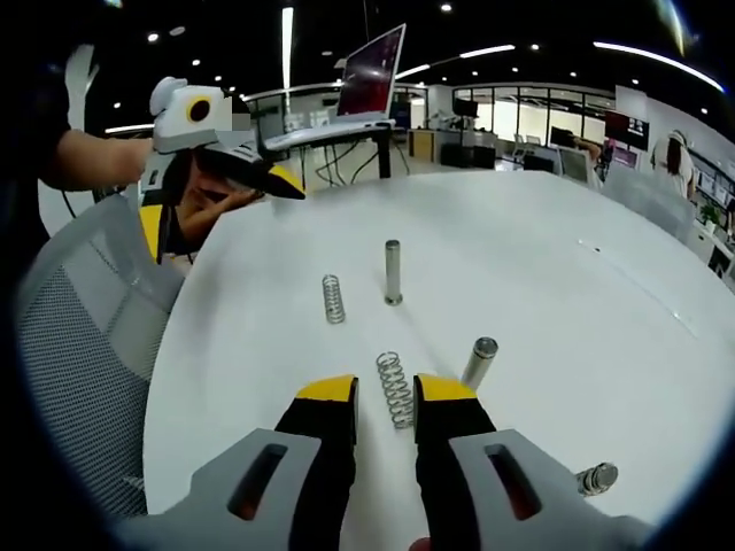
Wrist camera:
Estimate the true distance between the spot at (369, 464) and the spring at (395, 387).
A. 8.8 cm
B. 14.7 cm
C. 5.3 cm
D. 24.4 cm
C. 5.3 cm
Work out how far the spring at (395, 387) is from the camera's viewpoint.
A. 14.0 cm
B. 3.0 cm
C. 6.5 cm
A. 14.0 cm
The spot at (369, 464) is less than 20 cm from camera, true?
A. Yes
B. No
A. Yes
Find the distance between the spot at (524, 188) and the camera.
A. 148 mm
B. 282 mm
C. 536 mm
C. 536 mm
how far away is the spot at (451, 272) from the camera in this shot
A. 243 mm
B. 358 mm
A. 243 mm
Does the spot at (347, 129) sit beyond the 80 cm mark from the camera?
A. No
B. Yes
A. No
